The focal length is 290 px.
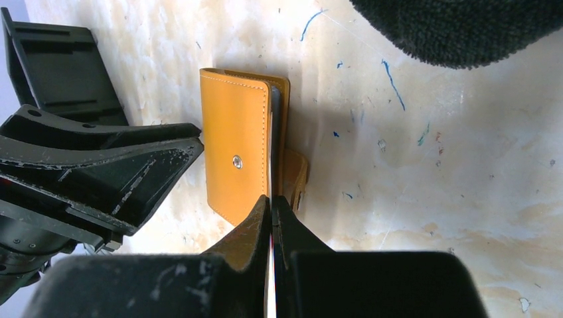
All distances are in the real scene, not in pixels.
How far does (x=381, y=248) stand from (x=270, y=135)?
84 millimetres

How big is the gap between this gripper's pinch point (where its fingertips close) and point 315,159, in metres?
0.037

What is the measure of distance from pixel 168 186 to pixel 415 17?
0.195 meters

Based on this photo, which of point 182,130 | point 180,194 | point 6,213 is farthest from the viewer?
point 180,194

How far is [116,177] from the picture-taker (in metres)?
0.197

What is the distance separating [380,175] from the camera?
143 millimetres

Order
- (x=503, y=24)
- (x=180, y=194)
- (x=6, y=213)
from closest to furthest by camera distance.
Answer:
(x=503, y=24) < (x=6, y=213) < (x=180, y=194)

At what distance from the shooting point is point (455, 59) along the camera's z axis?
7.2 centimetres

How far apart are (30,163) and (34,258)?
87 millimetres

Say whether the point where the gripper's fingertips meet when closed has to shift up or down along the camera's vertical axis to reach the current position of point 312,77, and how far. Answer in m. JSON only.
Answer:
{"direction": "up", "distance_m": 0.065}

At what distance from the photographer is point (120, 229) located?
0.206 metres

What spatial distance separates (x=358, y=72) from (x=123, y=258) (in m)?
0.129

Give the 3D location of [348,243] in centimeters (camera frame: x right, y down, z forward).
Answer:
(3.8, 4.8, 16.6)

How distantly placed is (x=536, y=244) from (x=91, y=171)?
0.777ft

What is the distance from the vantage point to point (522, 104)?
0.099 metres

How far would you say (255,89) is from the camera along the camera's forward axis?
14.9cm

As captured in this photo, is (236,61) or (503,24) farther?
(236,61)

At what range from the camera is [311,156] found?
0.555ft

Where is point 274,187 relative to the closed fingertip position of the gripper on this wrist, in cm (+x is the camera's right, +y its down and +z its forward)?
(0.0, -0.5, 1.7)

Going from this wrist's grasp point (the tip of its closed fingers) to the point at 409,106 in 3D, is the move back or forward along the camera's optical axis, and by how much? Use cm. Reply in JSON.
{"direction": "back", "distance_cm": 2.4}

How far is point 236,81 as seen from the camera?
0.158 meters

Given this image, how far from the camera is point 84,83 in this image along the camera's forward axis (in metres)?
0.327

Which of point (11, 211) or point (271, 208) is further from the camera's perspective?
point (11, 211)

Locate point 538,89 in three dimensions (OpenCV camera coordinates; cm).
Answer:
(8.7, -2.4, 9.6)

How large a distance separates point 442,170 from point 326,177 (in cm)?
6.1

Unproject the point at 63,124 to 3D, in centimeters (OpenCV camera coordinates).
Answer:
(-15.6, -2.6, 20.3)

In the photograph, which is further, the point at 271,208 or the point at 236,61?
the point at 236,61
